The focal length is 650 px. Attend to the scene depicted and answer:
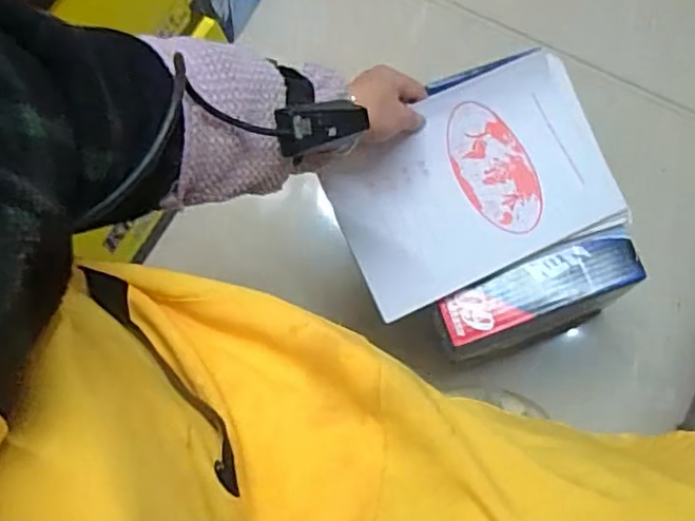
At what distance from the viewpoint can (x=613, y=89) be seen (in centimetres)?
87.0

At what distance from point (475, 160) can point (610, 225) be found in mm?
148

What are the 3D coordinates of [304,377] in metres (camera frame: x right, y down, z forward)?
(-0.023, 0.068, 0.385)

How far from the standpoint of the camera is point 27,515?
20.5 cm

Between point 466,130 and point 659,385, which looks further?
point 659,385

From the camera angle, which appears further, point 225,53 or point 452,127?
point 452,127

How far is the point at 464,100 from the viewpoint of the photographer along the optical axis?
2.087 feet

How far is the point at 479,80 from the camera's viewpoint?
63.5cm

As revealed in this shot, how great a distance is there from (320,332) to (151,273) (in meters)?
0.104

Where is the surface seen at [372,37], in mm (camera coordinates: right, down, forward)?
(41, -323, 935)

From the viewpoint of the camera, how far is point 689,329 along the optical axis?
836 mm

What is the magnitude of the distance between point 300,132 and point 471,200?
0.778ft

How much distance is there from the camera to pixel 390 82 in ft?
1.900

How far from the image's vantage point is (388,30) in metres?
0.935

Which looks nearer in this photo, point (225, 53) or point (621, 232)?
point (225, 53)

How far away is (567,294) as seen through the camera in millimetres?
608

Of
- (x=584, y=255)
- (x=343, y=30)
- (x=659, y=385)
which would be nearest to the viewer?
(x=584, y=255)

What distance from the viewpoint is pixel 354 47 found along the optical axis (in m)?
0.937

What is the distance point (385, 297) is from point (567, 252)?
0.185m

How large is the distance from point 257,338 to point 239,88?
17.0 cm

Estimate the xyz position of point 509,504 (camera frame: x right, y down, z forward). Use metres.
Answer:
(0.083, 0.123, 0.321)

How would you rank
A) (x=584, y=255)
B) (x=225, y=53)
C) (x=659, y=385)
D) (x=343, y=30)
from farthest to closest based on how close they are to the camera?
1. (x=343, y=30)
2. (x=659, y=385)
3. (x=584, y=255)
4. (x=225, y=53)

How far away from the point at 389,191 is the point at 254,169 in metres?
0.197
